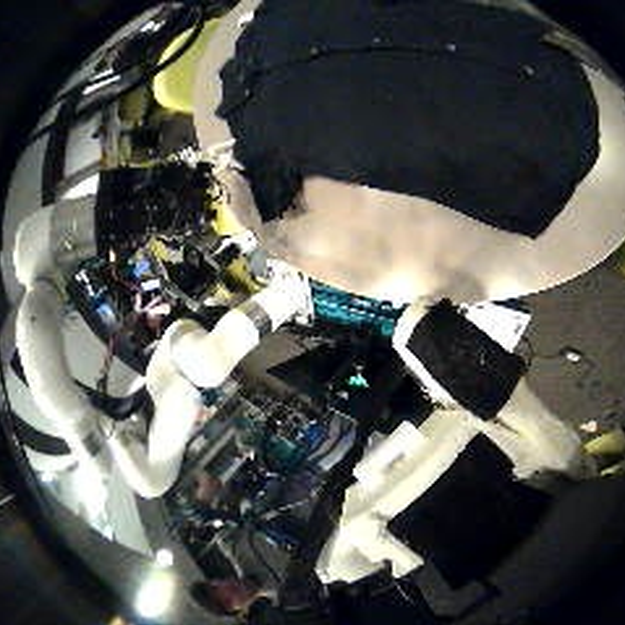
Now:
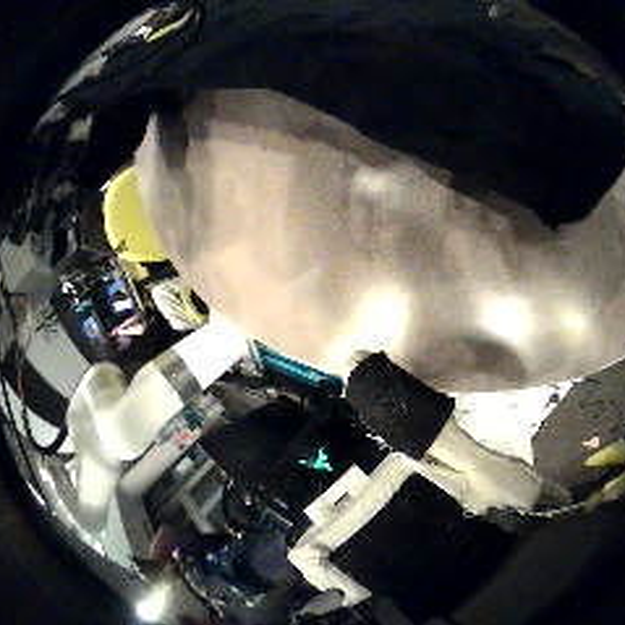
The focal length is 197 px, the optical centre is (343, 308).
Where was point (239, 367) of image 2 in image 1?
[294, 319]
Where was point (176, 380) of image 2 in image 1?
[257, 320]
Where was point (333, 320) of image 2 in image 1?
[386, 266]
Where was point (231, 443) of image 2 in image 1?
[292, 372]
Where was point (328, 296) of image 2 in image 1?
[385, 254]
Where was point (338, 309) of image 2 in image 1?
[389, 260]
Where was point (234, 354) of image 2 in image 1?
[295, 305]
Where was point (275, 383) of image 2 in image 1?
[322, 331]
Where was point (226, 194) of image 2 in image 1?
[324, 196]
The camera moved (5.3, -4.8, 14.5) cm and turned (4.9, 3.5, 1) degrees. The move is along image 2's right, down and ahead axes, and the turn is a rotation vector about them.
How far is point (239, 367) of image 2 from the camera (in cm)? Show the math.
In image 1: (294, 319)
Lens distortion: too large to triangulate
Estimated depth ~ 40.7 cm
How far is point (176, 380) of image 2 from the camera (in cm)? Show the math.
In image 1: (257, 320)
Lens distortion: too large to triangulate
Estimated depth ~ 23.5 cm
